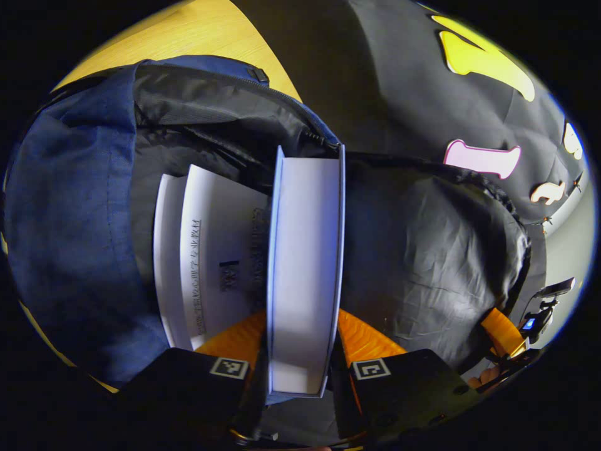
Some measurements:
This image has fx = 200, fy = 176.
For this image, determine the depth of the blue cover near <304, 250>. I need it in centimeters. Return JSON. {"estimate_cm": 9}
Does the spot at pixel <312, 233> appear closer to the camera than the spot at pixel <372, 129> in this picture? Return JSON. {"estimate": true}
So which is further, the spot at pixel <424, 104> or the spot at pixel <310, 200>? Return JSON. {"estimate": "spot at pixel <424, 104>"}
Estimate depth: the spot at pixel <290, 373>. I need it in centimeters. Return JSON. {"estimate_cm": 8}
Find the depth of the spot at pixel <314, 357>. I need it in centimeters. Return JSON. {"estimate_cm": 8}
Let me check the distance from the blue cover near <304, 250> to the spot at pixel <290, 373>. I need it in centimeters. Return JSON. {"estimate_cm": 8}
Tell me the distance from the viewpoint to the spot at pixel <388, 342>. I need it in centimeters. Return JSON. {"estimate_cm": 8}
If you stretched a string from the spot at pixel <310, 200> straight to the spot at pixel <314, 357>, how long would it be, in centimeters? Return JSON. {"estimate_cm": 9}
